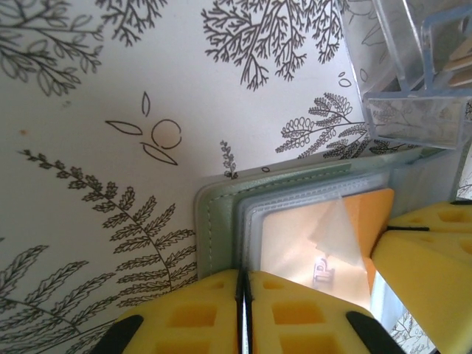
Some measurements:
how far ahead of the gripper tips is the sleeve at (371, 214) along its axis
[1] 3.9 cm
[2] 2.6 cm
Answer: 2
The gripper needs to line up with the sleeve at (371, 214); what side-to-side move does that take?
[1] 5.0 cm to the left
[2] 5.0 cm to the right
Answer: 2
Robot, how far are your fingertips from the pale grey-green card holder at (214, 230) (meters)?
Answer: 0.023 m
